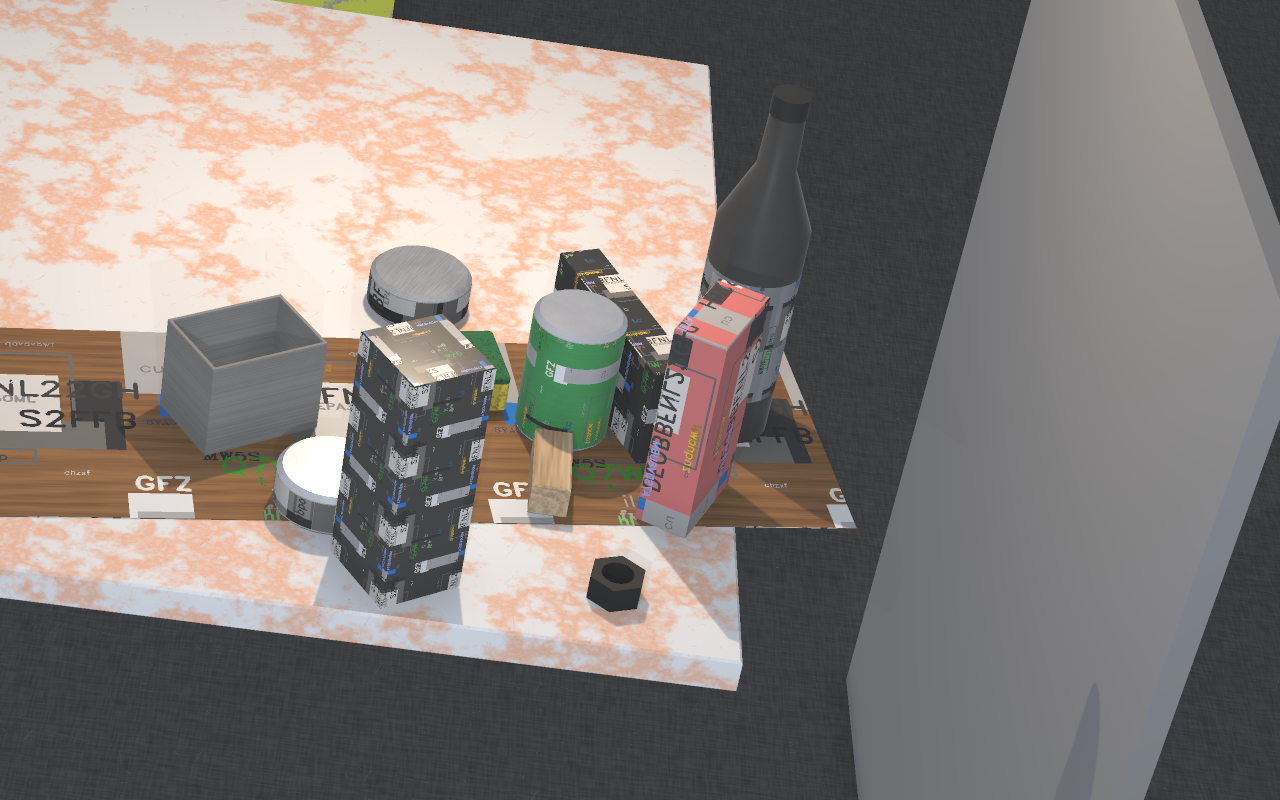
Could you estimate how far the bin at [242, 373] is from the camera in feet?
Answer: 7
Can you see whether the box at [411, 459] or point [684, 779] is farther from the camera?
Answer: point [684, 779]
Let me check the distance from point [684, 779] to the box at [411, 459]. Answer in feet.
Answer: 4
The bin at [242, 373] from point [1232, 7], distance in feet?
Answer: 11
